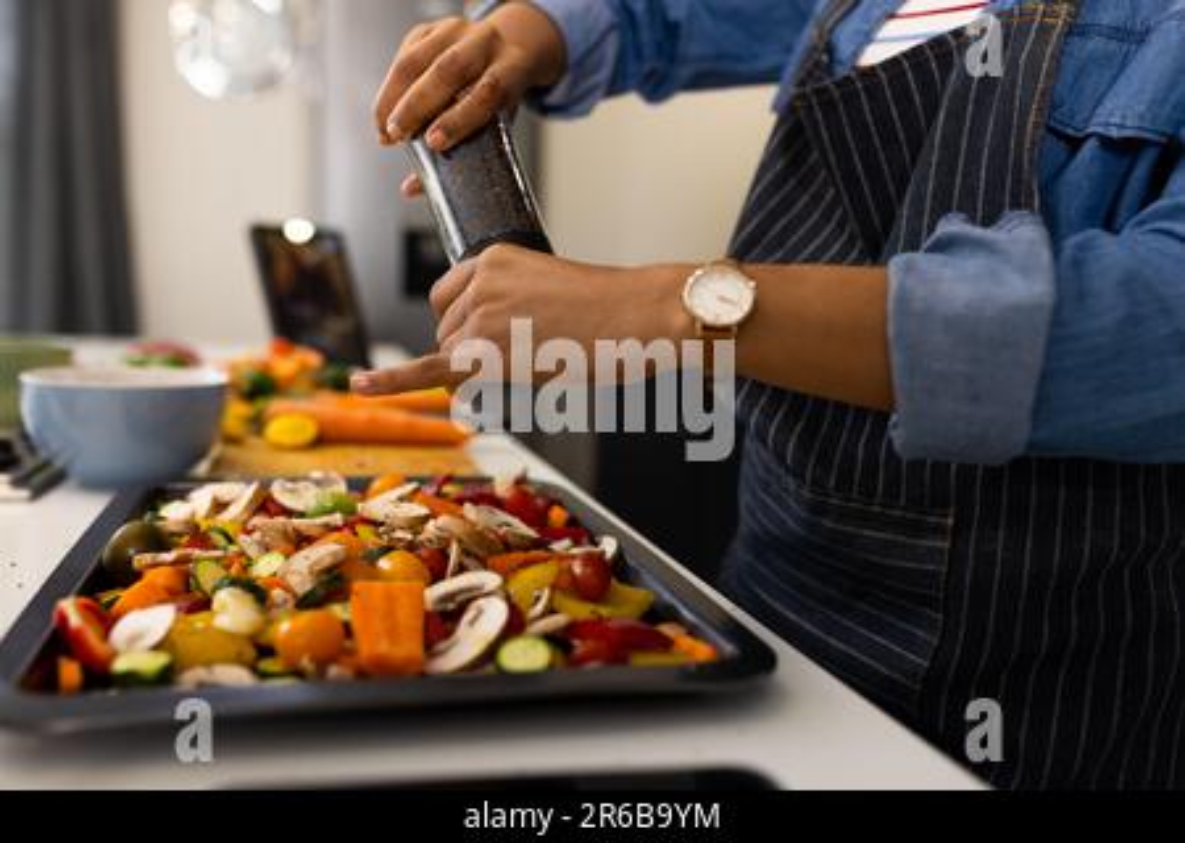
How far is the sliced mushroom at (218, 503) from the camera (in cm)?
88.2
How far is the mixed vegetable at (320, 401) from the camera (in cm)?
146.2
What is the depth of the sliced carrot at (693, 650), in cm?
59.6
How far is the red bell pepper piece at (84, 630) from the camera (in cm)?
56.7
